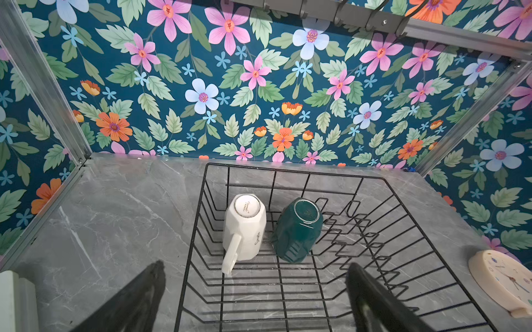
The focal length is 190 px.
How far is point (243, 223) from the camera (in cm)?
30.2
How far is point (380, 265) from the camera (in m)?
0.427
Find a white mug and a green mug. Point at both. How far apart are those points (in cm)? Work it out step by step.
White mug: at (244, 226), depth: about 30.3 cm
Green mug: at (298, 227), depth: about 31.4 cm
Offset across the image: about 9.0 cm
Depth offset = 31.4 - 30.3 = 1.1 cm
Total distance = sqrt(offset across the image^2 + depth offset^2) = sqrt(9.0^2 + 1.1^2) = 9.1 cm
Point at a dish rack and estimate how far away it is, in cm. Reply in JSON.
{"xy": [276, 295], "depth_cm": 35.1}
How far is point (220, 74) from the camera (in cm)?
46.6
